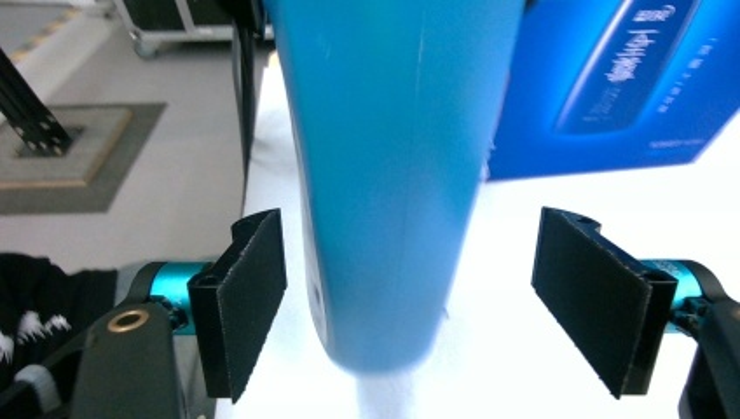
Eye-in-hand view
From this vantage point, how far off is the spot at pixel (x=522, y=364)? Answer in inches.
The camera is separated from the spot at pixel (x=522, y=364) by 8.4 in.
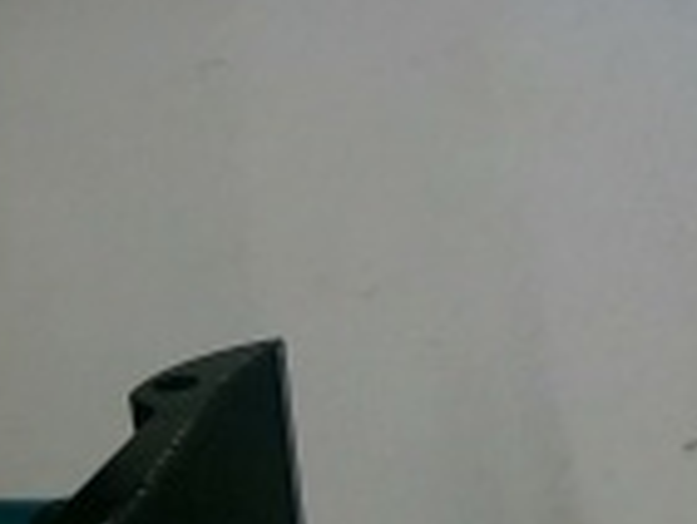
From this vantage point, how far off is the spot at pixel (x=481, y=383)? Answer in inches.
The camera is separated from the spot at pixel (x=481, y=383) by 9.7 in.
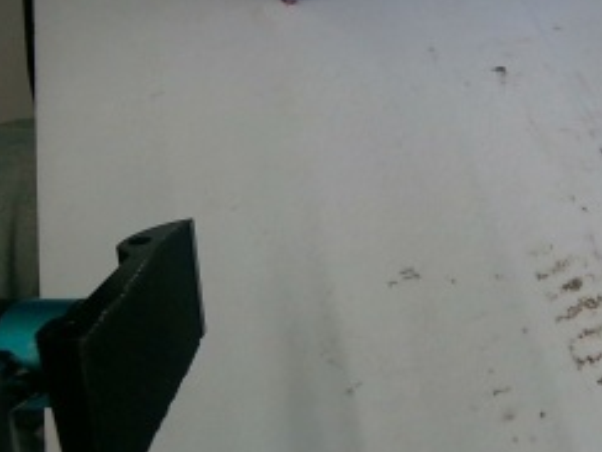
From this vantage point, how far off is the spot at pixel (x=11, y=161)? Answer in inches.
The camera is separated from the spot at pixel (x=11, y=161) by 15.3 in.
